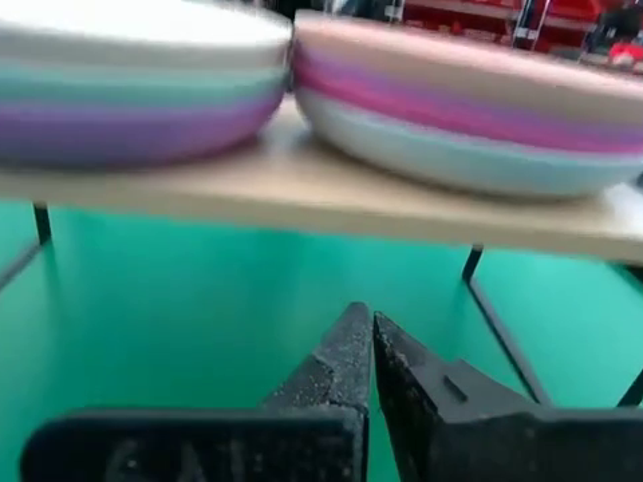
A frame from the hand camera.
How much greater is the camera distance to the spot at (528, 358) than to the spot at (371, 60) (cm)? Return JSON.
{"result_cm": 15.6}
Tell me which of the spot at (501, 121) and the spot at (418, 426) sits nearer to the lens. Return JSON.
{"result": "spot at (418, 426)"}
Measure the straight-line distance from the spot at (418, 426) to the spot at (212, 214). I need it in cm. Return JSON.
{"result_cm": 11.1}
